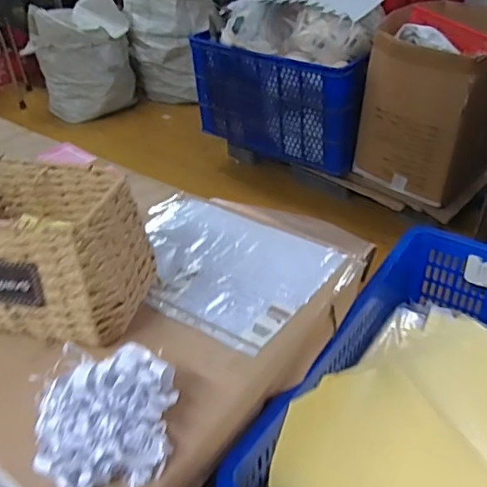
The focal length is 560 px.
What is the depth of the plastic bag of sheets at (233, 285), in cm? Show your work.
Endpoints: (148, 210), (329, 279)
Physical size ≈ 28.0 cm
Apparent size = sqrt((329 - 148)^2 + (279 - 210)^2) = 194 px
Depth = focal length * physical size / apparent size = 560 * 28.0 / 194 = 80.8 cm
